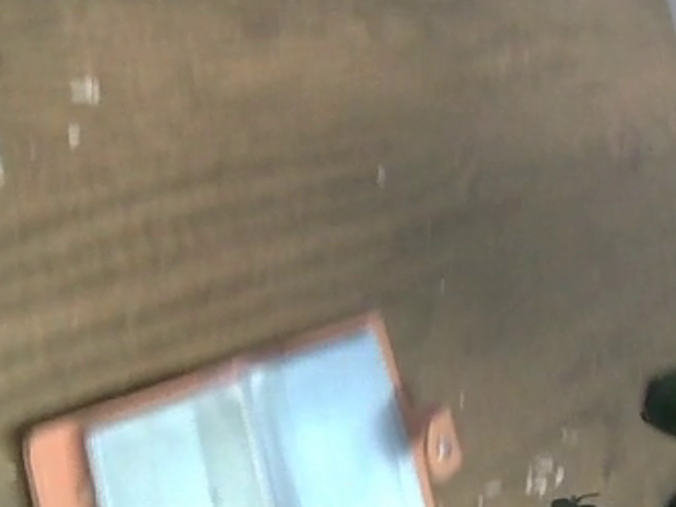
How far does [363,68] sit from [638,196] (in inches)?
10.87

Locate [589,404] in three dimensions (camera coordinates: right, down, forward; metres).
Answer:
(0.134, 0.081, 0.441)

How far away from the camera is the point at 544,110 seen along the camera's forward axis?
0.471 m

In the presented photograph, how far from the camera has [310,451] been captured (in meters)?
0.269

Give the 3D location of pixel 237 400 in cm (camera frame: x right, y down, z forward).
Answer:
(-3.2, 4.6, 24.9)

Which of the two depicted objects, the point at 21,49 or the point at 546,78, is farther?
the point at 546,78

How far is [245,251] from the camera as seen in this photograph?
10.91 inches

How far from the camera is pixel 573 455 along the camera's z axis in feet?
1.371

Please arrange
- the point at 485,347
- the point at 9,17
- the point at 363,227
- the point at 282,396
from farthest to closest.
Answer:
the point at 485,347, the point at 363,227, the point at 282,396, the point at 9,17

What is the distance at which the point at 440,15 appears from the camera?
40.7 centimetres

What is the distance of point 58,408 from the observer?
0.700ft

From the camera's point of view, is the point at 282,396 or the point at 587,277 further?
the point at 587,277

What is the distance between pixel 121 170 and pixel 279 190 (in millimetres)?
69

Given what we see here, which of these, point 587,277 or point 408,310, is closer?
point 408,310

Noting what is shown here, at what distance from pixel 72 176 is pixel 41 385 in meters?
0.063

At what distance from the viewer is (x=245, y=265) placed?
27.6cm

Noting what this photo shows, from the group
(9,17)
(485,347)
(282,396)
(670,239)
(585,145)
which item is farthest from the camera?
(670,239)

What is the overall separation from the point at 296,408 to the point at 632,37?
44.9cm

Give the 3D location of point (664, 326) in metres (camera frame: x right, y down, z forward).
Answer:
(0.210, 0.048, 0.538)

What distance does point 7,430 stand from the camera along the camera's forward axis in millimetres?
201

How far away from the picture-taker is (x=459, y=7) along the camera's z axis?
422 millimetres

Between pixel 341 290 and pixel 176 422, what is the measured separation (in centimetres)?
10.0

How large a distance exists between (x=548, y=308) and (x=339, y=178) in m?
0.163
